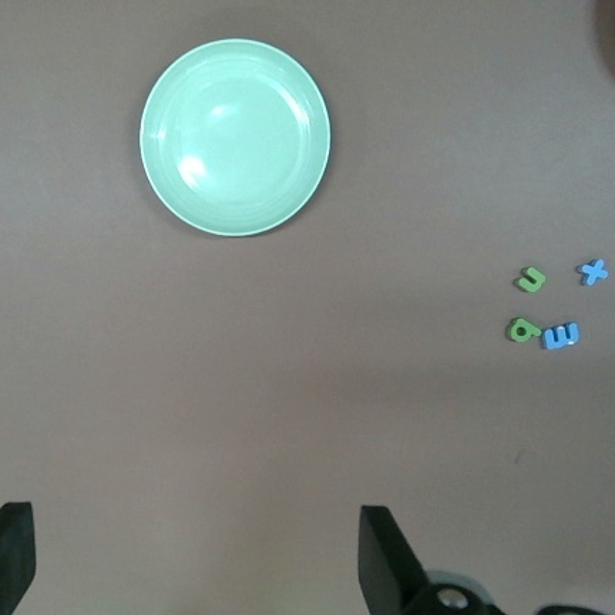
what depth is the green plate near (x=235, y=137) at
about 59.7 cm

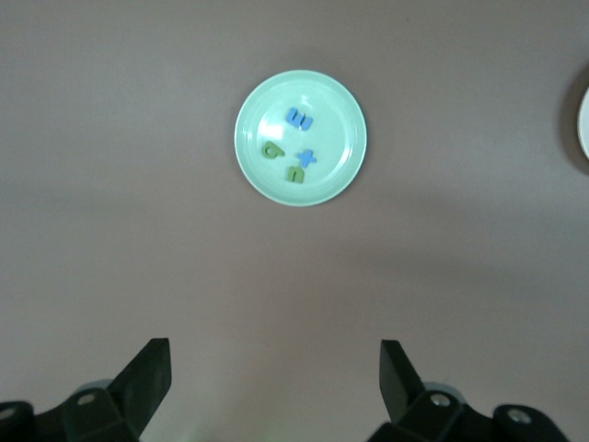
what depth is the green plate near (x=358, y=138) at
about 53.9 cm

